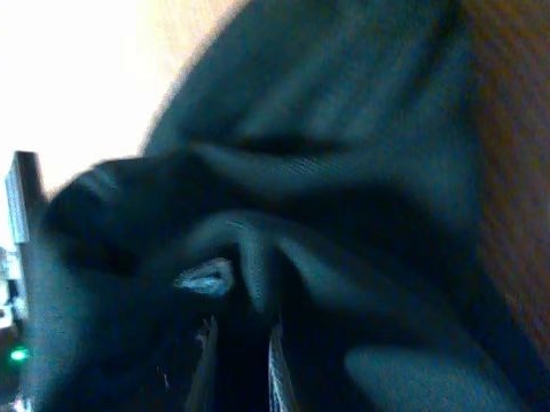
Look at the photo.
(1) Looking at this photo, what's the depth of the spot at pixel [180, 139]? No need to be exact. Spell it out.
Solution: Thirteen centimetres.
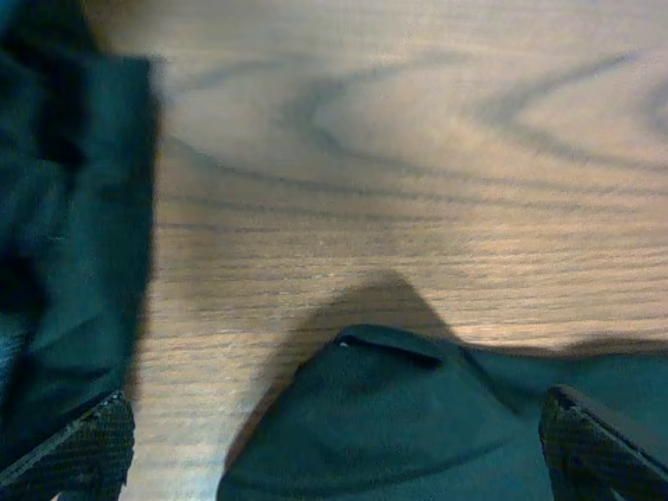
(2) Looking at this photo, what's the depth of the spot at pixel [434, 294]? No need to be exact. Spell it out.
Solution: Twenty-three centimetres.
